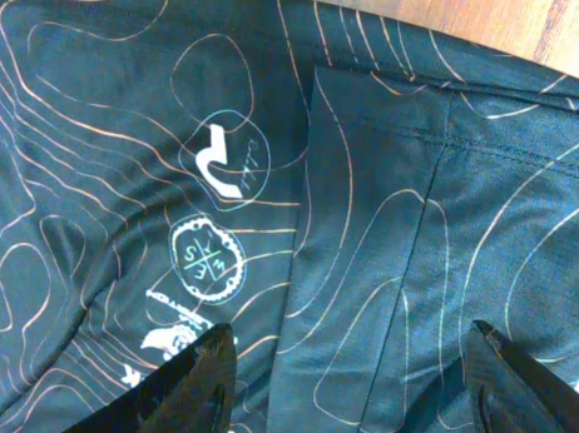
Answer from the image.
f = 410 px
Question: Horizontal and vertical move so the jaws point at the jersey at pixel (103, 132)?
[a] 12.3 cm to the left, 2.1 cm up
[b] 12.3 cm to the right, 2.1 cm up
[c] 12.3 cm to the right, 2.1 cm down
[d] 12.3 cm to the left, 2.1 cm down
Answer: [a]

Question: Would the hand remain short of the jersey at pixel (103, 132) following a 8.8 cm forward move along its axis?
[a] Yes
[b] No
Answer: [a]

